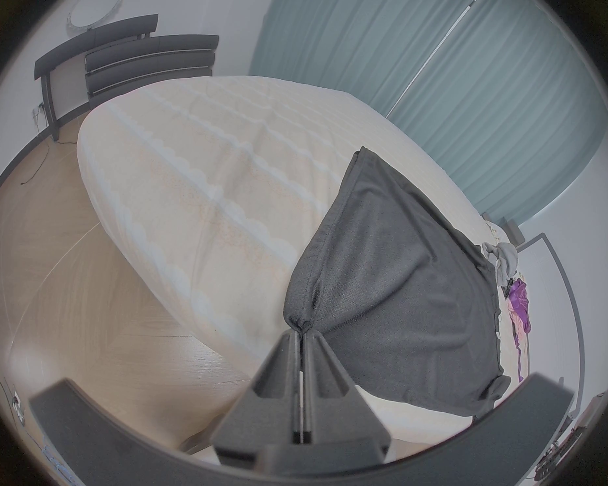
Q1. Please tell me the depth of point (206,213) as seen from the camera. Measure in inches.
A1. 5.2

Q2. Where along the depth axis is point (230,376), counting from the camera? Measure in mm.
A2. 377

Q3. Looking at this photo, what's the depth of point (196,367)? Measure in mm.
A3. 350

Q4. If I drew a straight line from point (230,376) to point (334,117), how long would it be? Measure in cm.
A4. 78.7

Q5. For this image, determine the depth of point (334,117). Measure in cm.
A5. 40.8

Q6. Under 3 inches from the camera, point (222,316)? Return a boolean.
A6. False

